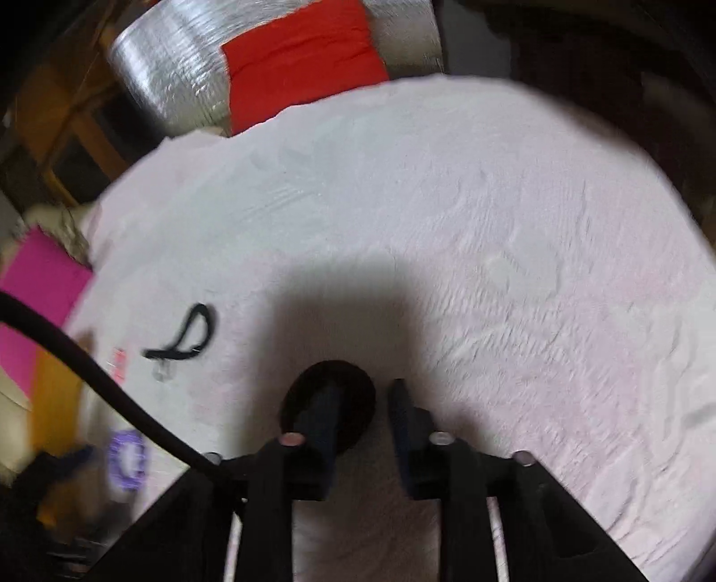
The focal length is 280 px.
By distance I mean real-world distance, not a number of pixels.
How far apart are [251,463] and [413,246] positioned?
0.458 ft

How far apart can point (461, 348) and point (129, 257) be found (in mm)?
454

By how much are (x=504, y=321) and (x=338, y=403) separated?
89mm

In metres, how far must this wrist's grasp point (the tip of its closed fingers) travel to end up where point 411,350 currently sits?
0.030

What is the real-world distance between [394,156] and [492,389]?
8.02 inches

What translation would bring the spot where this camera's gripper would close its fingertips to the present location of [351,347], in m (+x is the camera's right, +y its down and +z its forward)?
(-0.006, -0.020, 0.008)

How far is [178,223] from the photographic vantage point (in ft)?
0.905

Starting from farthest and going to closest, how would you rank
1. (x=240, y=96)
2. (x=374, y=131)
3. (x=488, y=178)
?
(x=240, y=96), (x=374, y=131), (x=488, y=178)

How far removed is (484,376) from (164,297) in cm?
25.7

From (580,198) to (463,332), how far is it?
0.507ft

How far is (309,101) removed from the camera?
46.5 cm

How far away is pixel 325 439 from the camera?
3.19 inches

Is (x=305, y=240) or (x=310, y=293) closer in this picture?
(x=310, y=293)

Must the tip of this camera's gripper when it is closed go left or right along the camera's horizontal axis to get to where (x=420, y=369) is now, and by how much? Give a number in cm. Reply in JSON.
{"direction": "right", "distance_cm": 2.6}

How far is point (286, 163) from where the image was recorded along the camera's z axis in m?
0.259

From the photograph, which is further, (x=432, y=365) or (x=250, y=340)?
(x=250, y=340)

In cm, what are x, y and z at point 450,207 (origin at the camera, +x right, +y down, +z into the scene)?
(5.9, -7.2, 16.8)

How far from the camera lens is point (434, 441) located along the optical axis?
0.074m

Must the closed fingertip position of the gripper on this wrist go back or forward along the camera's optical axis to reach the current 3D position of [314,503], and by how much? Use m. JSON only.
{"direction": "back", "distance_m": 0.026}

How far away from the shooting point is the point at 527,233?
0.475 ft

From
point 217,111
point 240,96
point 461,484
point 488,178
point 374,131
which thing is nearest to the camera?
point 461,484

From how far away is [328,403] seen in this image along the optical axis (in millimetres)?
103

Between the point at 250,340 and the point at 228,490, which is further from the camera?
the point at 250,340

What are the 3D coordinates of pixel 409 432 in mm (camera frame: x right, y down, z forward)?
(15, 37, 79)

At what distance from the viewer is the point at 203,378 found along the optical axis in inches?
5.92

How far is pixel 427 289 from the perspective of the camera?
0.472 feet

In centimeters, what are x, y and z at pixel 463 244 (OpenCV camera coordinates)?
(6.0, -4.2, 15.2)
